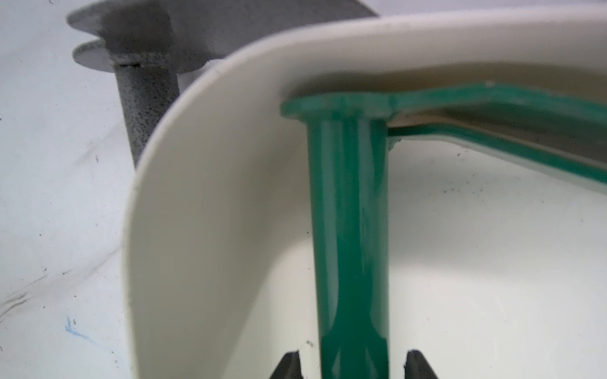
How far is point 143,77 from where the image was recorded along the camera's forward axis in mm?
123

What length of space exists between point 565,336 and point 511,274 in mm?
32

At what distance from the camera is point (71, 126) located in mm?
176

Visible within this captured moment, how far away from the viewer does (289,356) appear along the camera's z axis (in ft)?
0.283

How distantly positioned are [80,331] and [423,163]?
22.2 centimetres

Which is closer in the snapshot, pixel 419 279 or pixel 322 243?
pixel 322 243

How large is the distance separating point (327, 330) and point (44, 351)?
0.225 meters

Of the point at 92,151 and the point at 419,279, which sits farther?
the point at 92,151

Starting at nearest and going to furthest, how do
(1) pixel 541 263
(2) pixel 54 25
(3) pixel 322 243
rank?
(3) pixel 322 243
(1) pixel 541 263
(2) pixel 54 25

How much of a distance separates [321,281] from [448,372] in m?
0.093

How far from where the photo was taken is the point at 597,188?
95 millimetres

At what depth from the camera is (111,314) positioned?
0.611 ft

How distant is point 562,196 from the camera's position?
0.331ft

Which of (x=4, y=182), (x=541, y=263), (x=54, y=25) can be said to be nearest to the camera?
(x=541, y=263)

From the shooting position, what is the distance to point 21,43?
0.178 meters

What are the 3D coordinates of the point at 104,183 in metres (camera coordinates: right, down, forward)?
(-0.107, -0.003, 0.174)

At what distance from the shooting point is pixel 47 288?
0.199 meters

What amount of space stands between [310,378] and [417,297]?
68 millimetres

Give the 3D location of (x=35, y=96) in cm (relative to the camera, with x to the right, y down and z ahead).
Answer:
(-14.4, -4.7, 18.0)

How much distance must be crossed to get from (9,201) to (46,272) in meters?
0.045

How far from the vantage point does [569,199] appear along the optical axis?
10.0 centimetres

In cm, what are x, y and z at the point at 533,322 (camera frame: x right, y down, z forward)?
(9.5, 5.2, 10.9)

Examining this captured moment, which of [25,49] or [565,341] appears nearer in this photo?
[565,341]
